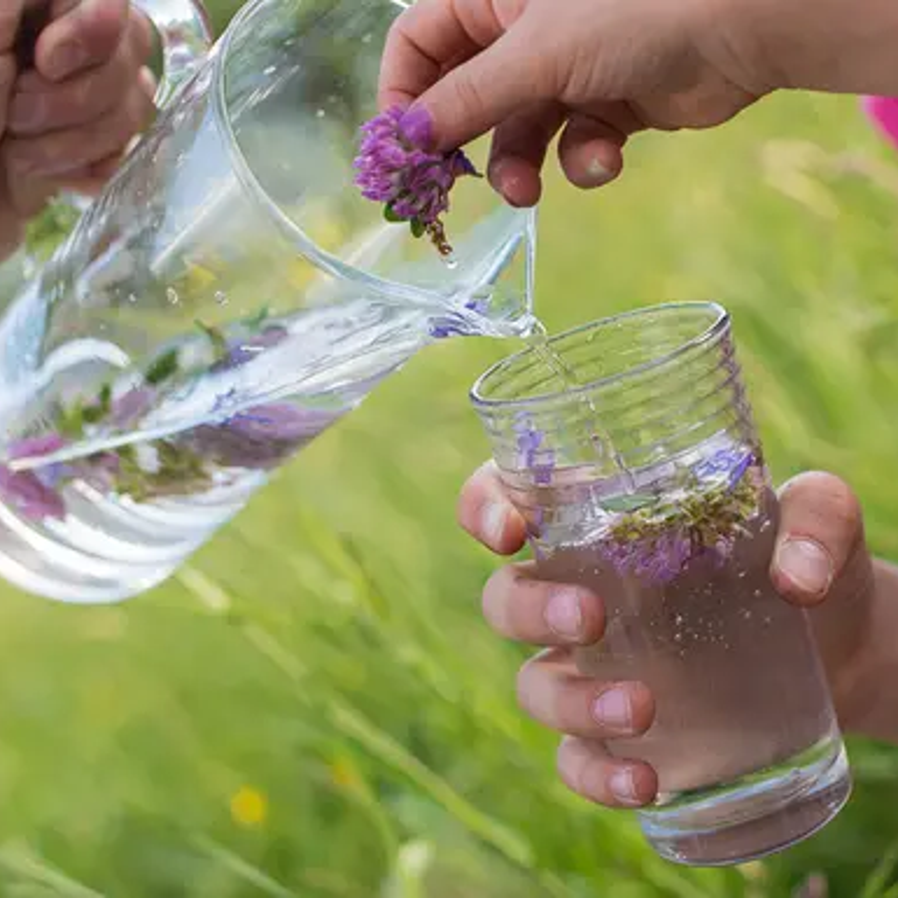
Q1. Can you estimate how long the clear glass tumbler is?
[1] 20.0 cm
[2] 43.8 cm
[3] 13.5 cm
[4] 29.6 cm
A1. [3] 13.5 cm

